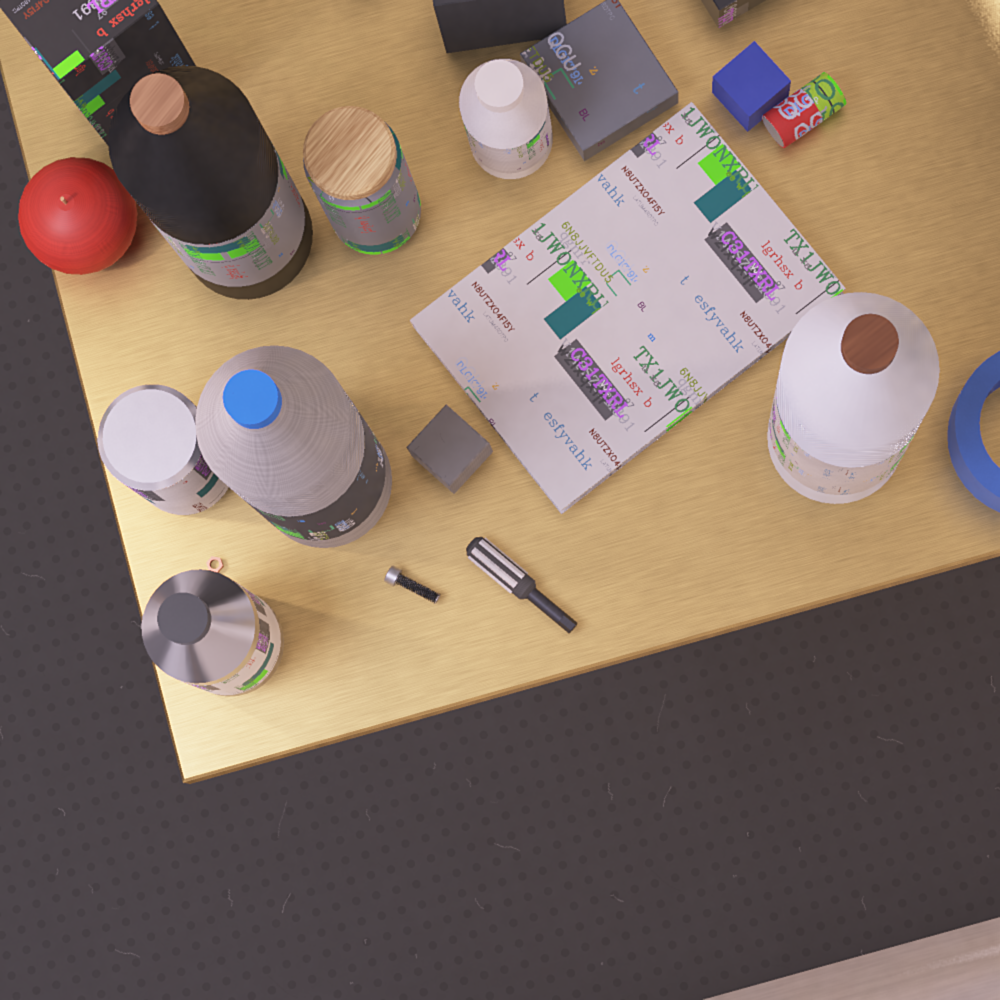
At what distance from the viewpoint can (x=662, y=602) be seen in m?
1.71

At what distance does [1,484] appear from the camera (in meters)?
2.65

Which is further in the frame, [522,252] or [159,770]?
[159,770]

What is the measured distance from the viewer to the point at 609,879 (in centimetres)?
255.7

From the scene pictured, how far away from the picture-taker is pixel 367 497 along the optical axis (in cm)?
164.9

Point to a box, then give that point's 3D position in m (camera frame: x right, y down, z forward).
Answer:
[600, 78], at (0.066, -0.276, 1.736)

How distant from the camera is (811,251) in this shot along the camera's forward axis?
67.75 inches

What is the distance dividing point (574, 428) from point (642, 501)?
65 millimetres

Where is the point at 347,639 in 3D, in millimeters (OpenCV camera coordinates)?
(-99, 90, 1723)

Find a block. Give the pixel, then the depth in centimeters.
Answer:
[450, 449], 169.7 centimeters

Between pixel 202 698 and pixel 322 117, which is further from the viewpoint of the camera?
pixel 202 698

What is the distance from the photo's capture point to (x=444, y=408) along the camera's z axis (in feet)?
5.58

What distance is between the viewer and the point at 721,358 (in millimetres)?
1715

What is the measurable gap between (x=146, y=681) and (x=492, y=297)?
997mm

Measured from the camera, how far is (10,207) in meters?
2.69

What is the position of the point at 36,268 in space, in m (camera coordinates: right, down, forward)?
(-0.468, -0.234, 2.679)

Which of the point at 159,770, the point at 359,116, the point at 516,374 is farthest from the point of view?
the point at 159,770

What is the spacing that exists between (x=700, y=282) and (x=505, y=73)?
7.67 inches

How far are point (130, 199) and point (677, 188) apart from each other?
1.169 ft
